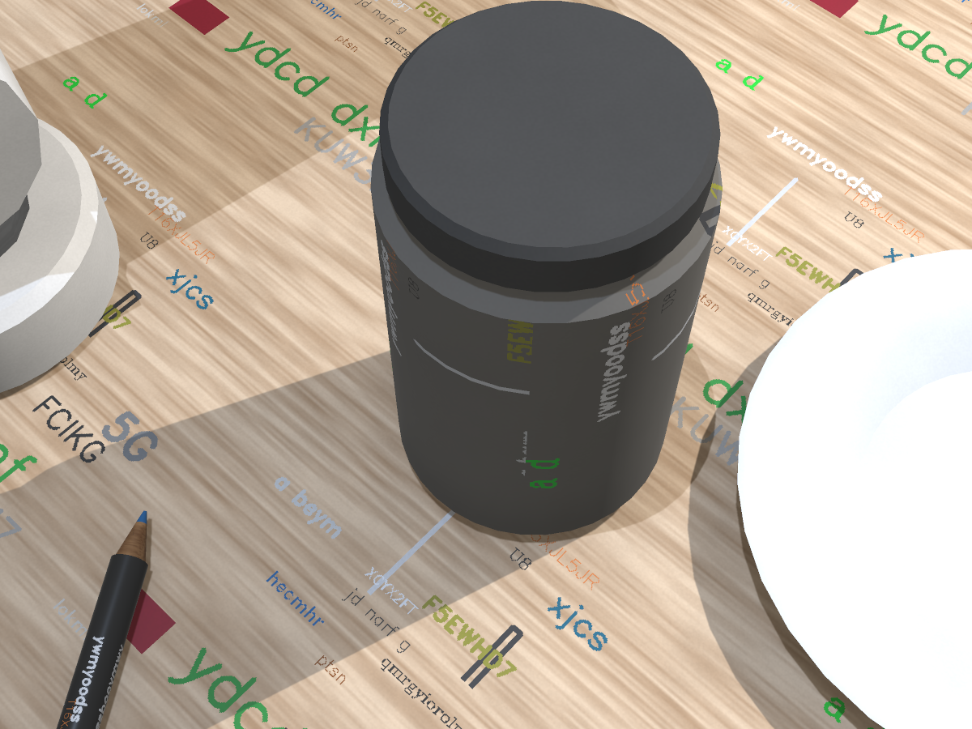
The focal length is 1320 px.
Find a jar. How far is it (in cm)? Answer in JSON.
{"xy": [542, 256], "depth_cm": 26.5}
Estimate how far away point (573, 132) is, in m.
0.280
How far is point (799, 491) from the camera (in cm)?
37.4
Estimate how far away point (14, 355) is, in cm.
38.9
